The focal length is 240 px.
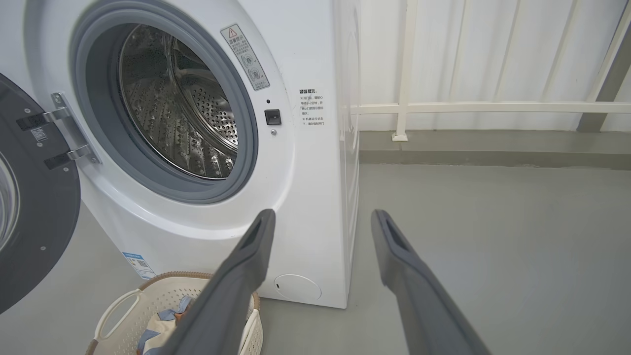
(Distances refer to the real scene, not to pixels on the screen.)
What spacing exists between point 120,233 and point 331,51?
2.010ft

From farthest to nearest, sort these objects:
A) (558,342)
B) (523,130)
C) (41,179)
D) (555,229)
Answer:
(523,130) → (555,229) → (558,342) → (41,179)

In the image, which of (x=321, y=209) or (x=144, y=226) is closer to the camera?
(x=321, y=209)

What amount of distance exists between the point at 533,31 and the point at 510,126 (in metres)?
0.402

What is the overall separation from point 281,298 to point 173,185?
335mm

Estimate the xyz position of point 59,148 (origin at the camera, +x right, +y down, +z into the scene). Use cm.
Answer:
(-43.3, -5.0, 39.7)

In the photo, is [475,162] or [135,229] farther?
[475,162]

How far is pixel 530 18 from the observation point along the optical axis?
82.6 cm

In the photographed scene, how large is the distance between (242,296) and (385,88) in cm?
112.8

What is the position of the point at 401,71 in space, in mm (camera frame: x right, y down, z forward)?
(363, -442, 1008)

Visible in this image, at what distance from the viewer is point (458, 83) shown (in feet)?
3.273

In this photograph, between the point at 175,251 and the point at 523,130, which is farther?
the point at 523,130

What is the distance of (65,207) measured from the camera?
41.5 centimetres

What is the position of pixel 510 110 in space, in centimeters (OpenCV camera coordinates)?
(80.9, -27.7, 97.8)

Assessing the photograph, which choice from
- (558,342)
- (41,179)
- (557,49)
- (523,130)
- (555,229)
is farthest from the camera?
(523,130)

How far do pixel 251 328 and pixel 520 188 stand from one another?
0.978m

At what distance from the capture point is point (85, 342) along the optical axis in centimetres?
53.0

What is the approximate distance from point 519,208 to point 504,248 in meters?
0.216

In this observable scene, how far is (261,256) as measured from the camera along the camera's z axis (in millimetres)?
82

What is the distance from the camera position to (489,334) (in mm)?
468

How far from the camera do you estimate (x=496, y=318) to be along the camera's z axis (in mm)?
492

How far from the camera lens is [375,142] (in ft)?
3.652

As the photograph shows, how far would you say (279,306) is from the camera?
565 millimetres
